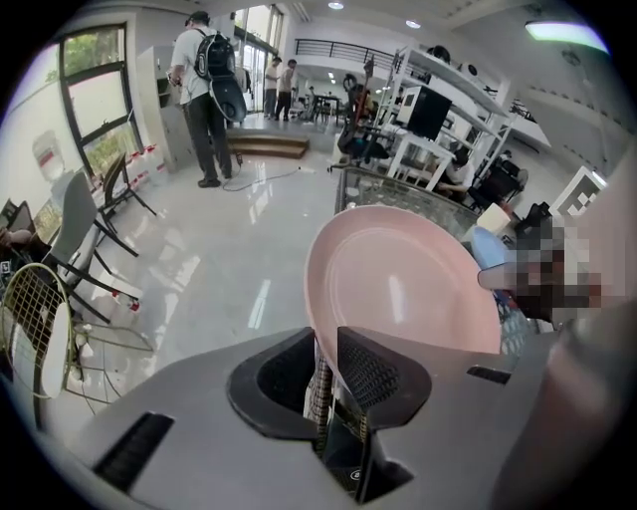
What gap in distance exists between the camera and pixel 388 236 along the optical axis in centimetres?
18.5

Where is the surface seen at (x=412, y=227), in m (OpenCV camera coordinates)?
(0.119, -0.035, 0.184)

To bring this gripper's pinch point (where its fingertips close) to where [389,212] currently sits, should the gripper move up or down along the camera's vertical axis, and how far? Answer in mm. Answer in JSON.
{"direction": "up", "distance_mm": 106}

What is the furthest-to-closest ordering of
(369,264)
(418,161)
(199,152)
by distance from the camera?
(418,161) > (199,152) > (369,264)

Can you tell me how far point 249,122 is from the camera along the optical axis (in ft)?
8.673

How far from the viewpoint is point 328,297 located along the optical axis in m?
0.141

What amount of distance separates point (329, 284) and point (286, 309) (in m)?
0.734

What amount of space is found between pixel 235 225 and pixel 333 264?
1.198 m

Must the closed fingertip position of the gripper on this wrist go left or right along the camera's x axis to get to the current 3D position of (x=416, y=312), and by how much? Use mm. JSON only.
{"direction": "right", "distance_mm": 97}

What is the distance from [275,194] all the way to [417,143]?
4.742 feet

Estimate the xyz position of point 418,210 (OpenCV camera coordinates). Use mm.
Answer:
(250, -114, 352)

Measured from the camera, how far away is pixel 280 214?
1.229 m

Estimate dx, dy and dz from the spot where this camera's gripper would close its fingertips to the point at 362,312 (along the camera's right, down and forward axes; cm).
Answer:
(3.1, 0.5, 3.3)

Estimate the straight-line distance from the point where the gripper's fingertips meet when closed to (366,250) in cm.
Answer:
9.5

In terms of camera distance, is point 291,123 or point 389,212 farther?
point 291,123

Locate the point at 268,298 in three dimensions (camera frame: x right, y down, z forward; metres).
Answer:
(-0.317, 0.255, 0.810)

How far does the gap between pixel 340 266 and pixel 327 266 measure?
0.047ft

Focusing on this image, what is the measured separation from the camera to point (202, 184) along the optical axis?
130.0cm

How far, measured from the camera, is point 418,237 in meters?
0.185

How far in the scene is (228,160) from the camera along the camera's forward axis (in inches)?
52.53

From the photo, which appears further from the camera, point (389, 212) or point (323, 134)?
point (323, 134)

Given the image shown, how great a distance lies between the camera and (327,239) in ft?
0.509

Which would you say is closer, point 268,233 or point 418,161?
point 268,233

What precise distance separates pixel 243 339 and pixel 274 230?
0.769 m

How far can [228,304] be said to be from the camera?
2.435ft

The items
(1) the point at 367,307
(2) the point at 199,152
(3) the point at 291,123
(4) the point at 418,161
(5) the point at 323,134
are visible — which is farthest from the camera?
(3) the point at 291,123

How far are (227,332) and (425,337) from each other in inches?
34.04
